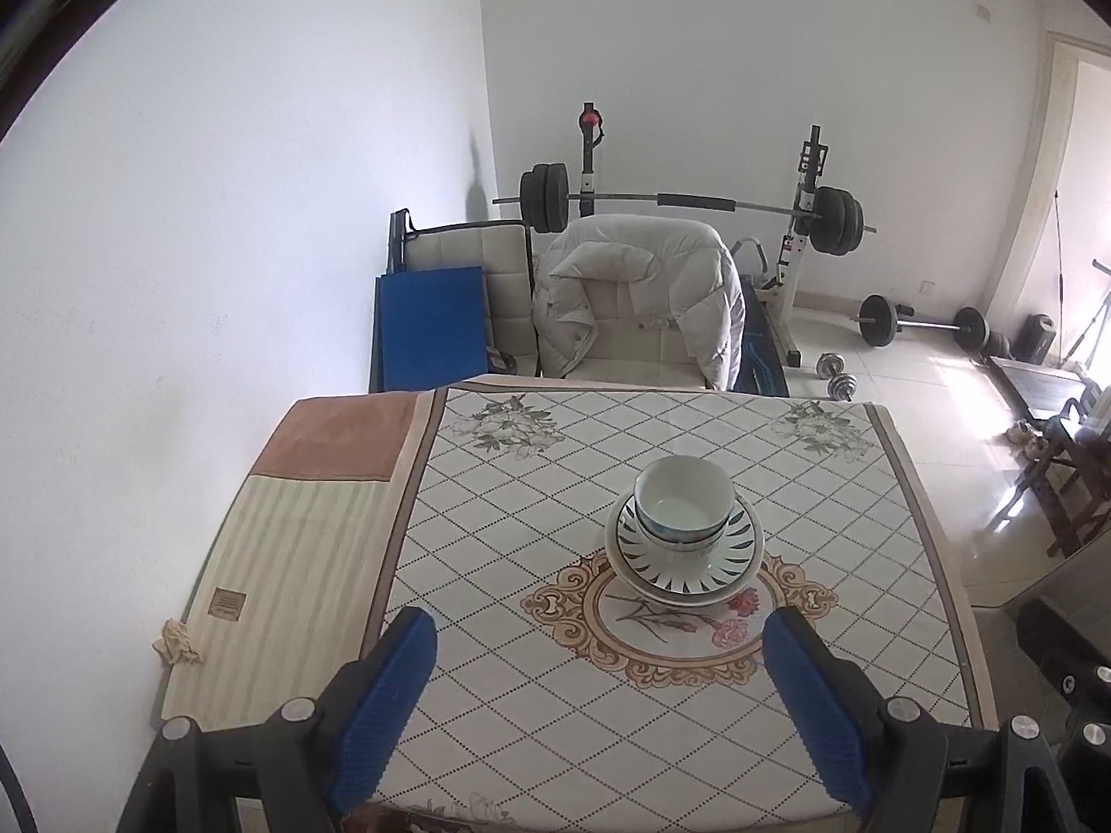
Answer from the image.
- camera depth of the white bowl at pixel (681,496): 55.1 centimetres.
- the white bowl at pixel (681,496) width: 11.1 centimetres.
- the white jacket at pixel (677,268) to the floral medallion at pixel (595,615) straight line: 94.4 centimetres.
